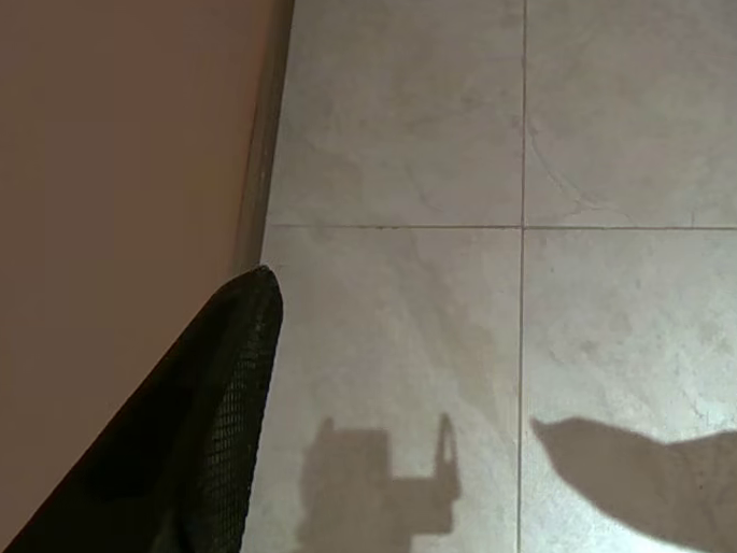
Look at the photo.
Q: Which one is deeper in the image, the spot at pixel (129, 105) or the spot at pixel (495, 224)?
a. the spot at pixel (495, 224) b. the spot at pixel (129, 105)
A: a.
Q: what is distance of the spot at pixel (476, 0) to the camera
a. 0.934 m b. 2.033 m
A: a.
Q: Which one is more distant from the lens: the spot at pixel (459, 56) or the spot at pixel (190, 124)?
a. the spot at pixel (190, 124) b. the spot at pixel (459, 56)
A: b.
